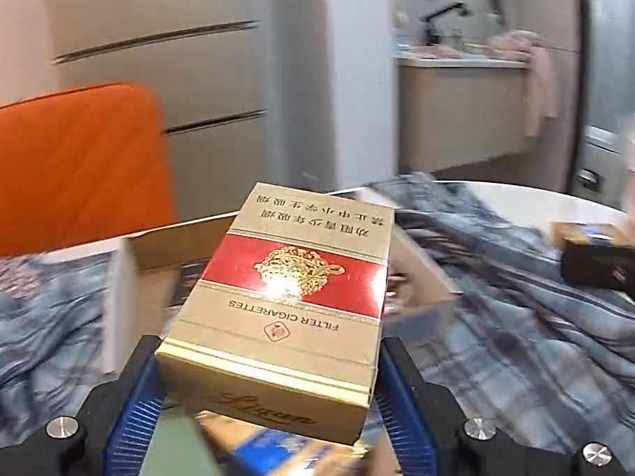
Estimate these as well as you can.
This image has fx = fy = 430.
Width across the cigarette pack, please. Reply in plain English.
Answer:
Just about 5.4 centimetres.
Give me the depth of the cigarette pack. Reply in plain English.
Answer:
Depth: 11.6 centimetres.
